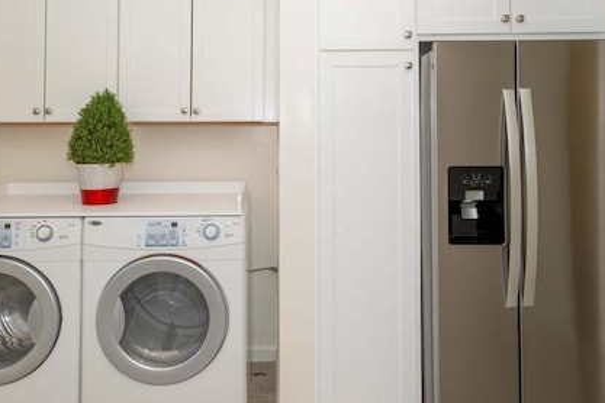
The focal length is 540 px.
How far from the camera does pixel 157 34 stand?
282cm

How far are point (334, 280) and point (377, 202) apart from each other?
399 mm

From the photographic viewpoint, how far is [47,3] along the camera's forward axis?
9.15 ft

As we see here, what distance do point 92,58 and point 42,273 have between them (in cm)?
121

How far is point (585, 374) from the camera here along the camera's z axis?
2.25 meters

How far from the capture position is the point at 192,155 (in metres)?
3.18

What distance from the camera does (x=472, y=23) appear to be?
244 centimetres

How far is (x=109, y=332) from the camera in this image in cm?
221

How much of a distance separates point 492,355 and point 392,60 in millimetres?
1332

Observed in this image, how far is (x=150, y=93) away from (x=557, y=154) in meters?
1.98

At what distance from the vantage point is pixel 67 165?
314cm

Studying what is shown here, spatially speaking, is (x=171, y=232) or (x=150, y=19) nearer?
(x=171, y=232)

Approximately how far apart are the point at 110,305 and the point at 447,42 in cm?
175

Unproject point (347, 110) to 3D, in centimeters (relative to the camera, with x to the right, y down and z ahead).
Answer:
(20, -40, 240)

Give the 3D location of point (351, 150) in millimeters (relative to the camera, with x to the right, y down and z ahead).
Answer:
(218, -230, 2406)

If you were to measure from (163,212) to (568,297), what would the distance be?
171cm

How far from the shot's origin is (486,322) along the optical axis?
2.24m

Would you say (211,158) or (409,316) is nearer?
(409,316)

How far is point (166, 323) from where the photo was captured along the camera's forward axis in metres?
2.31

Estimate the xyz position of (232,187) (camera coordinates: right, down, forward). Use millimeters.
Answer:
(-400, -79, 3076)

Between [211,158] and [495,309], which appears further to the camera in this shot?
[211,158]
